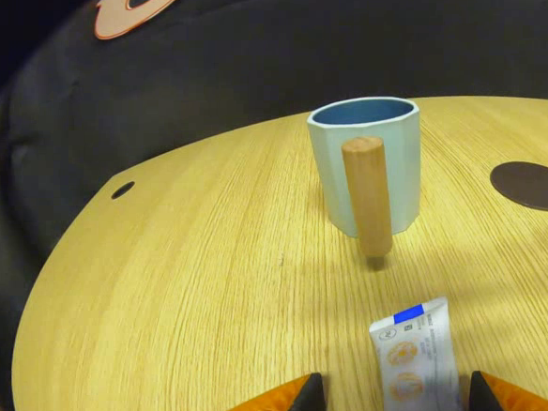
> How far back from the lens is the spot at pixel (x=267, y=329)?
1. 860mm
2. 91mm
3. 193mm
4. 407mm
3
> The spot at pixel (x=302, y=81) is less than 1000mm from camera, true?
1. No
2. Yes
2
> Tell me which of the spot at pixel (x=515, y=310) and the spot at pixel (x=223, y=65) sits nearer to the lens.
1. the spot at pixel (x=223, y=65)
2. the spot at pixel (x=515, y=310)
2
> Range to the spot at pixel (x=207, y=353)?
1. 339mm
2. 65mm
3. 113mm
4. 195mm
4
